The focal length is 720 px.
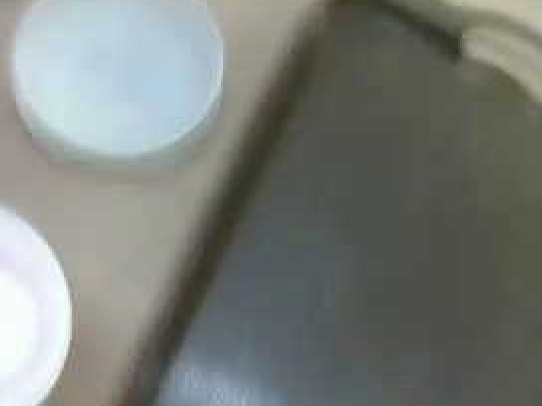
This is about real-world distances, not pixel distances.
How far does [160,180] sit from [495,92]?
0.792ft

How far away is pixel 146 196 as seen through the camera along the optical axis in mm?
414

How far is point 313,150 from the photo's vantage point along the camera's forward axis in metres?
0.44

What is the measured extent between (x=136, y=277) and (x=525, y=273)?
0.26 meters

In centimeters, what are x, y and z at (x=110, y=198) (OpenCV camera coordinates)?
(-9.2, -0.4, 40.8)

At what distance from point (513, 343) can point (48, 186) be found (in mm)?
308

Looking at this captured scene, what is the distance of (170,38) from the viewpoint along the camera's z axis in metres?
0.42

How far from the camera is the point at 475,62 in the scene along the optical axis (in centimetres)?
49.1

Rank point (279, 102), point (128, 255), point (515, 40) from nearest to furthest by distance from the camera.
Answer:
1. point (128, 255)
2. point (279, 102)
3. point (515, 40)

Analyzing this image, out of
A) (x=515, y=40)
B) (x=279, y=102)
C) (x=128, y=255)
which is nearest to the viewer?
(x=128, y=255)

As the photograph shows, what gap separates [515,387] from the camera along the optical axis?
44.8 centimetres

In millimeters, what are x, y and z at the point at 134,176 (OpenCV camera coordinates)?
(-79, -16, 415)

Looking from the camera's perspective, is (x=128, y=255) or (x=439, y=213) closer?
(x=128, y=255)

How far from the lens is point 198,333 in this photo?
403mm

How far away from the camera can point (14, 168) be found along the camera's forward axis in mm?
398

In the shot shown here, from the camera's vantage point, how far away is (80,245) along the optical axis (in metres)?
0.40

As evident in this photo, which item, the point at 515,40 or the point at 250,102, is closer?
the point at 250,102

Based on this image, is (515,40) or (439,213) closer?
(439,213)

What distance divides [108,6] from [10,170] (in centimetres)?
11.0

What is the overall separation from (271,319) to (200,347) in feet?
0.15

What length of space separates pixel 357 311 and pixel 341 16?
19.4 cm

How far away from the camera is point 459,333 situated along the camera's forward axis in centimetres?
44.4

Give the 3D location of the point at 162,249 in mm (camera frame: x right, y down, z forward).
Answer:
(-62, 26, 410)
